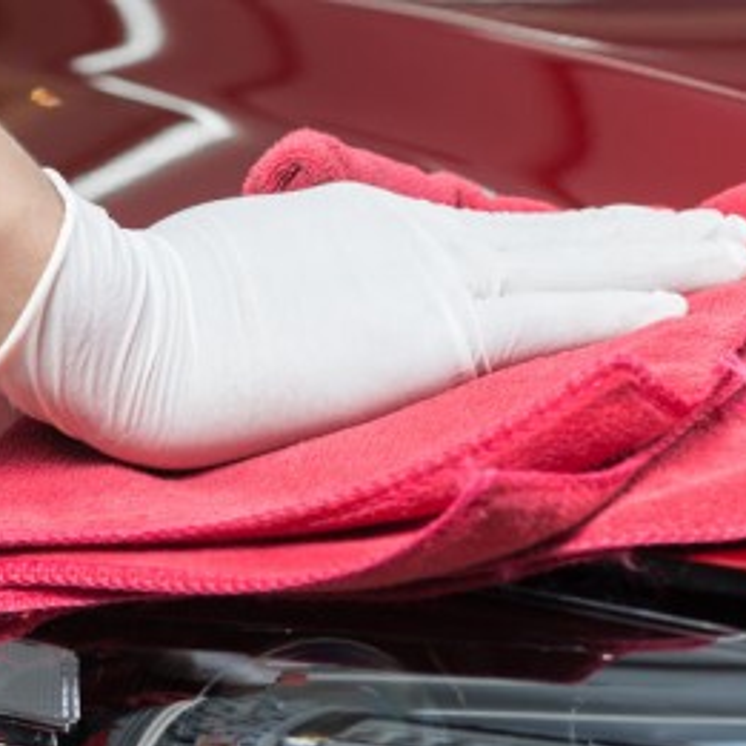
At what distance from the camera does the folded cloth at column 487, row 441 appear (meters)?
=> 0.792 m
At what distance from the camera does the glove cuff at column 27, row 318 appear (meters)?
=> 0.890 m
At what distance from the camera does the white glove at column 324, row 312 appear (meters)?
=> 0.906 m
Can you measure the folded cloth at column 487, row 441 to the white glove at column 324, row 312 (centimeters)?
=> 13.1 cm
